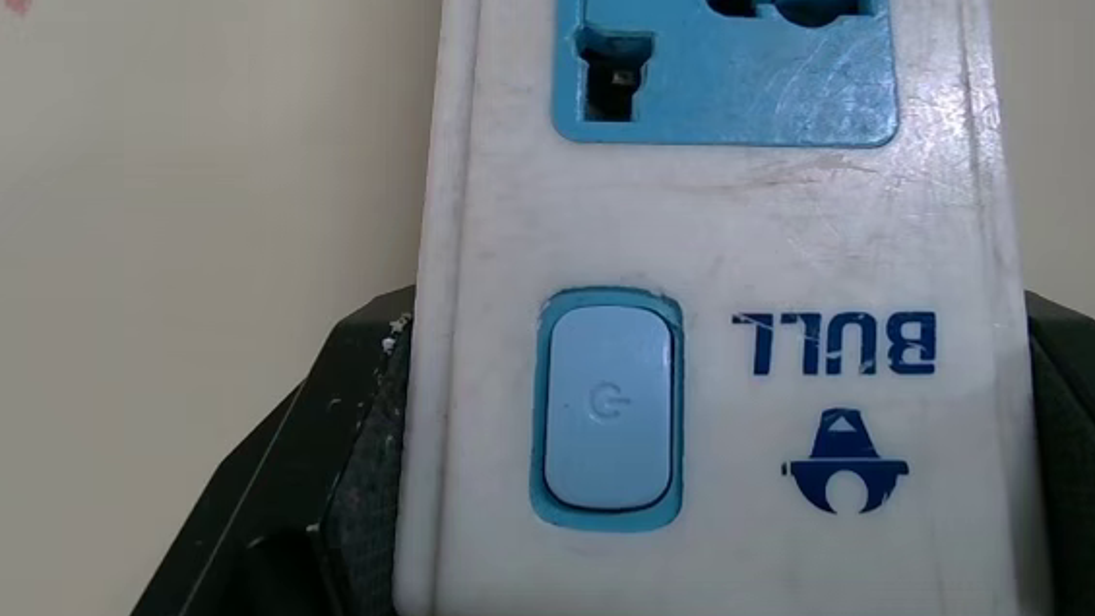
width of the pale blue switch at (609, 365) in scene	1.1 cm
